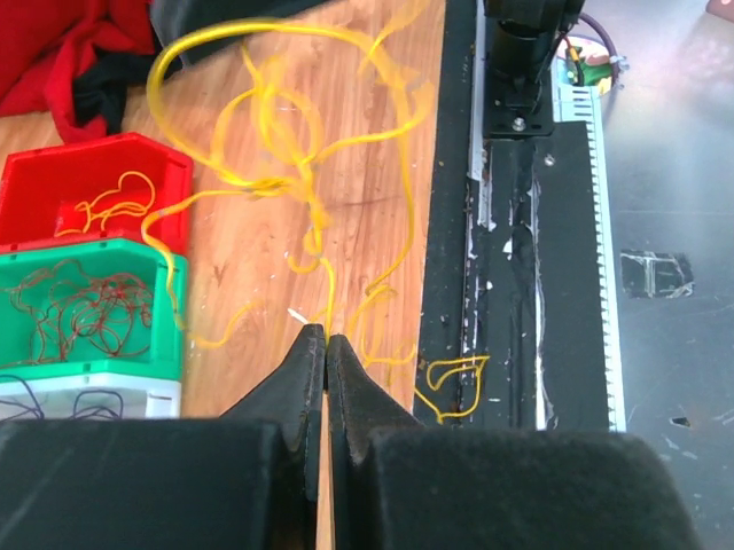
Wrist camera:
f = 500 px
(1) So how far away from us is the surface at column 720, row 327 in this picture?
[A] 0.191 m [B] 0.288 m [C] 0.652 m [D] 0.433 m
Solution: D
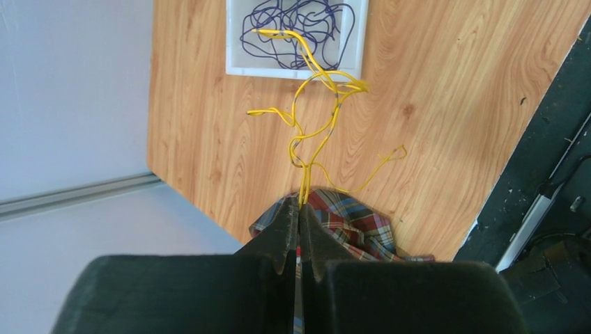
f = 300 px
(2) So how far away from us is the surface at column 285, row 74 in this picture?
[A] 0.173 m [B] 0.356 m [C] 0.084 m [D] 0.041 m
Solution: B
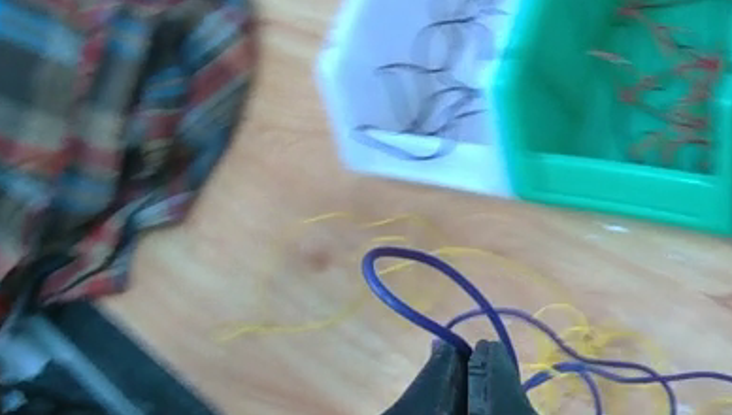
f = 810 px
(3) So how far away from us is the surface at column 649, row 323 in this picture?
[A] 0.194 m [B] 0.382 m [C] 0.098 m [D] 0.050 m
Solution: B
